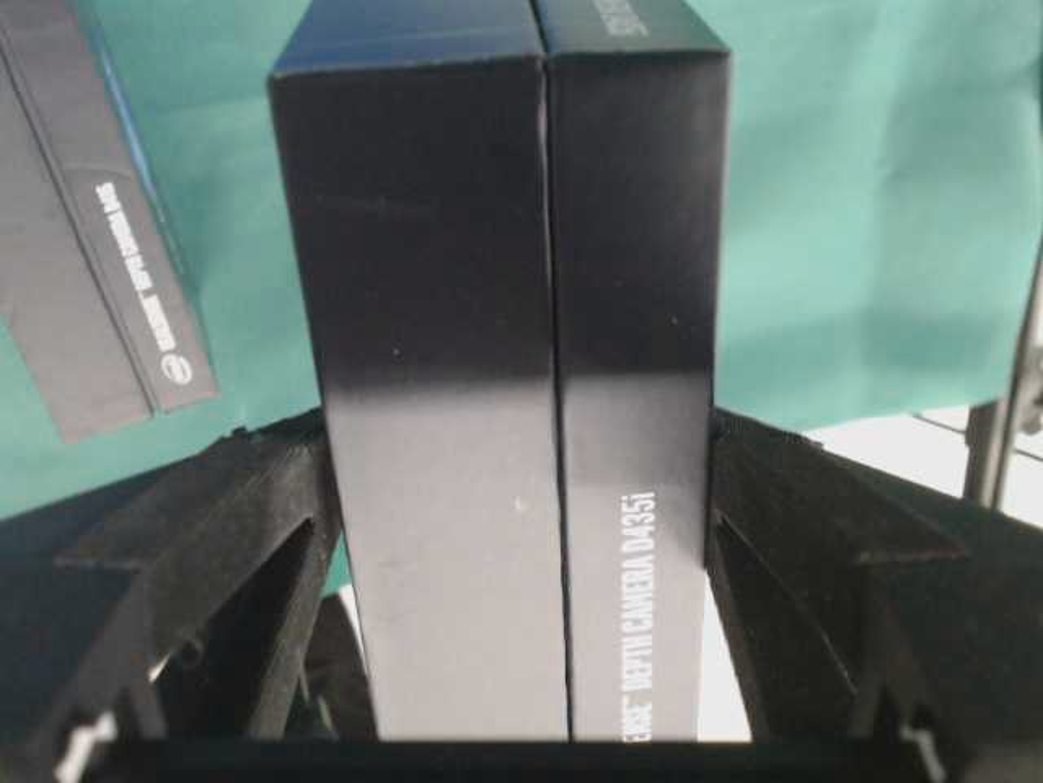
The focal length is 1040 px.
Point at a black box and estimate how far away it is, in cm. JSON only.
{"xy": [453, 131], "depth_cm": 11.5}
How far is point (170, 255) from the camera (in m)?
0.34
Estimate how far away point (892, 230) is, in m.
0.53
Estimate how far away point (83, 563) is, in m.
0.10
